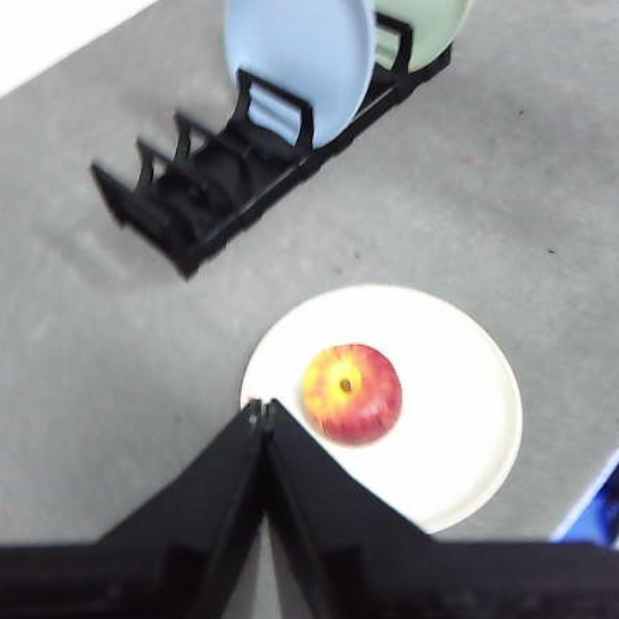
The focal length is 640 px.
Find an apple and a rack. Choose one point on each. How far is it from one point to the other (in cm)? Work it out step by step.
Apple: at (352, 393), depth ≈ 45.2 cm
Rack: at (241, 179), depth ≈ 62.5 cm
Difference across the image ≈ 20.1 cm
Depth difference = 62.5 - 45.2 = 17.3 cm
Straight-line distance = √(difference across the image² + depth difference²) = √(20.1² + 17.3²) = 26.5 cm
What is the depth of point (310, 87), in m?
0.63
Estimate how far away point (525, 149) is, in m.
0.62
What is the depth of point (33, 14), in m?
0.80
